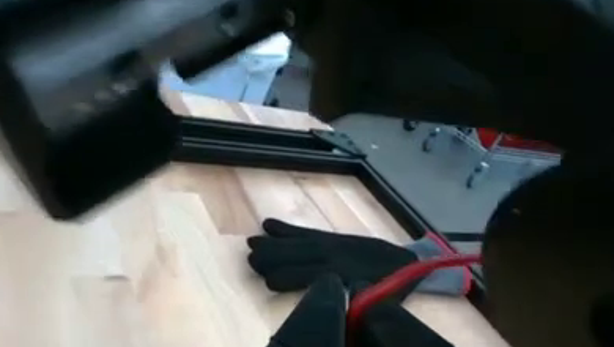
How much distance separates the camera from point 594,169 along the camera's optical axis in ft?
0.28

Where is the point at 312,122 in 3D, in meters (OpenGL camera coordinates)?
(0.007, 0.072, -0.737)

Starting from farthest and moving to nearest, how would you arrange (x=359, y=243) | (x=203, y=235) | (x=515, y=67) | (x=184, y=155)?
(x=184, y=155) > (x=359, y=243) > (x=203, y=235) > (x=515, y=67)

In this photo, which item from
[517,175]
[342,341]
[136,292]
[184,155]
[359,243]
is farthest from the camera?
[517,175]

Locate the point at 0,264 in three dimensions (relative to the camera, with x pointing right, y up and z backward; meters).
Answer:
(-0.205, -0.061, -0.331)

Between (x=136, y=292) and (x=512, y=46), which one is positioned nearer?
(x=512, y=46)

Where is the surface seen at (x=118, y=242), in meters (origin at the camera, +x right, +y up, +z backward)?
(-0.148, -0.054, -0.393)

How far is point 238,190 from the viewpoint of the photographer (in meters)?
0.53

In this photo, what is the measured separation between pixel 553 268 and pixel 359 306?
36 mm

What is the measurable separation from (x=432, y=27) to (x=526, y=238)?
4.4 cm

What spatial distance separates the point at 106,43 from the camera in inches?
3.07

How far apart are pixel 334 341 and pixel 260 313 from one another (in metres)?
0.32

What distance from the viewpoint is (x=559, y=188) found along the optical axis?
0.284 feet

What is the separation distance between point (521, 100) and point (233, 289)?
0.33 metres

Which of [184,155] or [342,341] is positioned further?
[184,155]

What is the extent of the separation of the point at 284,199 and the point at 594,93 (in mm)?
458

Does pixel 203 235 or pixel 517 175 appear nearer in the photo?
pixel 203 235

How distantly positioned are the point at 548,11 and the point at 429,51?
24 mm

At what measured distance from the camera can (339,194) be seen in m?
0.60

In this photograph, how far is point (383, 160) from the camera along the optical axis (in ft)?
9.43

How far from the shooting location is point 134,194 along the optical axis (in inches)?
17.90

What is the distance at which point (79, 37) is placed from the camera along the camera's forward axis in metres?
0.08

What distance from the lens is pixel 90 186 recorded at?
3.49 inches
